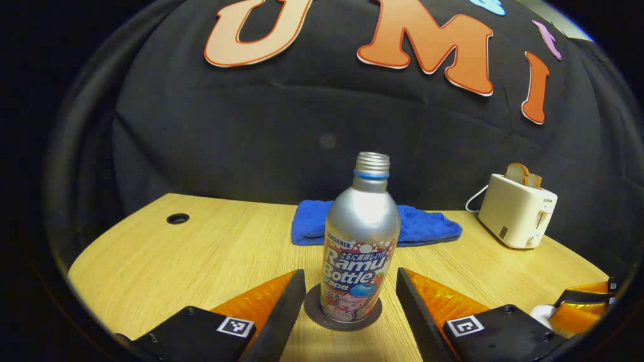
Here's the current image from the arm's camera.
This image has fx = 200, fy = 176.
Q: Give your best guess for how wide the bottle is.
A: Approx. 60mm
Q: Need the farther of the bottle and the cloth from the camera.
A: The cloth
